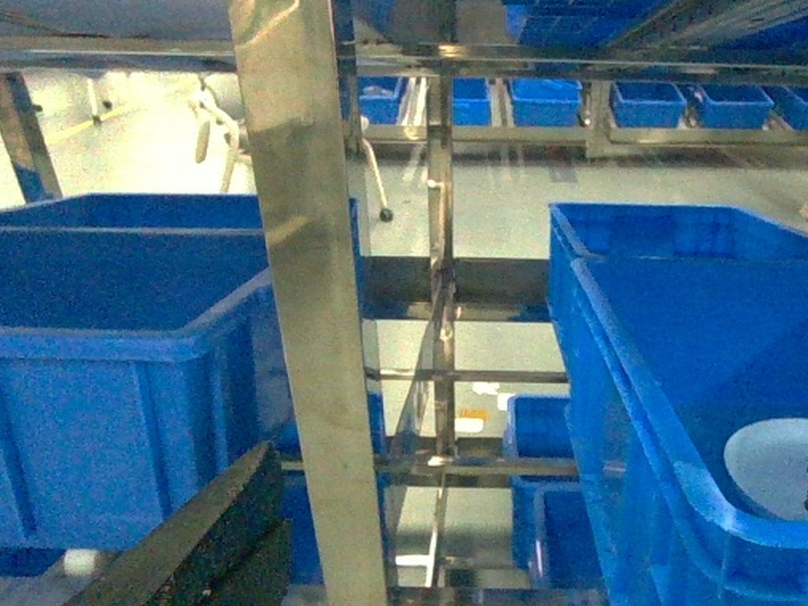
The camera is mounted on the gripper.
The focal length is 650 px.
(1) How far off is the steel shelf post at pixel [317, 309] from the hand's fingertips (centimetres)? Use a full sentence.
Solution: The Euclidean distance from the gripper fingertips to the steel shelf post at pixel [317, 309] is 21.5 cm.
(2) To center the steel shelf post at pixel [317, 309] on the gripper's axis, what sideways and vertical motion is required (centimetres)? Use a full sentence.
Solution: Move the gripper 8.9 cm to the left and 7.4 cm down.
